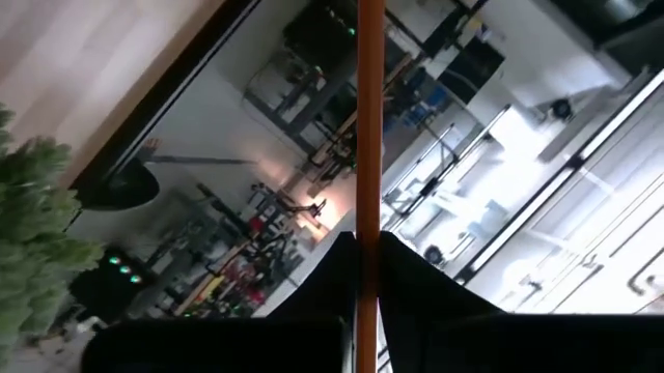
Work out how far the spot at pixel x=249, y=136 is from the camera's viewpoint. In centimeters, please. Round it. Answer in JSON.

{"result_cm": 335}

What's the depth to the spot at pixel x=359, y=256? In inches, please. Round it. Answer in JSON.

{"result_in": 3}

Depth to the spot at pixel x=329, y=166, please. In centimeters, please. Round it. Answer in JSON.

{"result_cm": 343}

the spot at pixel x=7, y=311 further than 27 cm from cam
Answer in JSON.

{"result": false}

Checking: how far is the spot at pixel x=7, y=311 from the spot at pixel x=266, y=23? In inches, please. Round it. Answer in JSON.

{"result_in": 97}

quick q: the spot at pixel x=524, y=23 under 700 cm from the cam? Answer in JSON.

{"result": true}

